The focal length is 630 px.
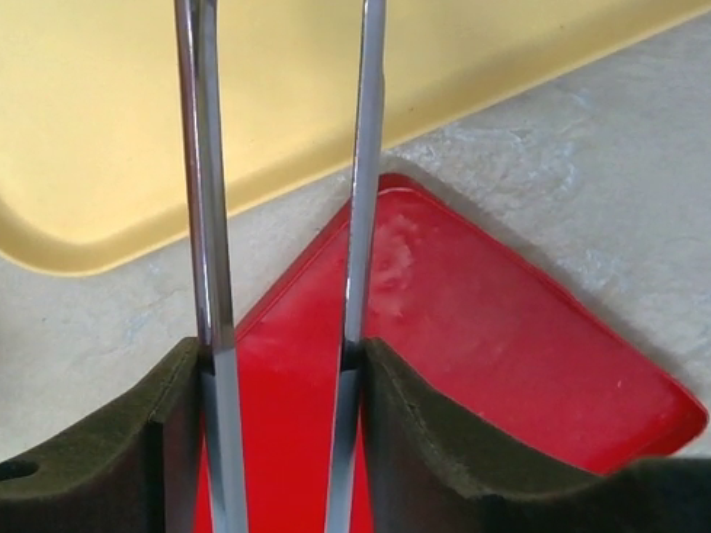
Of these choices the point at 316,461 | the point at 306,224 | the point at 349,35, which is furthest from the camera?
the point at 316,461

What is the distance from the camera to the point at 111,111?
19.8 centimetres

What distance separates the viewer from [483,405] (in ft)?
0.944

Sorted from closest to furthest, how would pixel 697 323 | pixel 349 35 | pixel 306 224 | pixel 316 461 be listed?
pixel 349 35 → pixel 306 224 → pixel 697 323 → pixel 316 461

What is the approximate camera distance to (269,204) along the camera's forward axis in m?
0.225

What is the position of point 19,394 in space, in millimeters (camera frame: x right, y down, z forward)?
(-147, 56, 261)

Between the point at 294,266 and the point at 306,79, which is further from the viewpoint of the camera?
the point at 294,266

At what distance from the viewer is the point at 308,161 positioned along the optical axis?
0.698 feet

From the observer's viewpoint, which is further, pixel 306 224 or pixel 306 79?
pixel 306 224

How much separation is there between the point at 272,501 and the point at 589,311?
6.88 inches

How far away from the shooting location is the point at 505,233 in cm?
24.2

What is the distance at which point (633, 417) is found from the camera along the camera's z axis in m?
0.300

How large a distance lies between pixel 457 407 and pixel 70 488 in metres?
0.061

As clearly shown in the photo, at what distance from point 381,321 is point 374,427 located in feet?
0.466

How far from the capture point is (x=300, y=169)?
213 millimetres

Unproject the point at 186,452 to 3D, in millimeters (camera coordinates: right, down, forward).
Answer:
(-29, 32, 105)

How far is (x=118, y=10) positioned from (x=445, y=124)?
0.342ft

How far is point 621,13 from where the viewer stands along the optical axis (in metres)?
0.201

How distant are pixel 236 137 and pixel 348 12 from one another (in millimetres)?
53

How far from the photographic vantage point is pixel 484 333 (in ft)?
0.870

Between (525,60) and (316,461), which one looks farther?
(316,461)

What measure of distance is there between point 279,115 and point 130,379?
0.134m

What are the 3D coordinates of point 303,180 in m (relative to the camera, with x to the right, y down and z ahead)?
(-0.018, -0.028, 0.208)
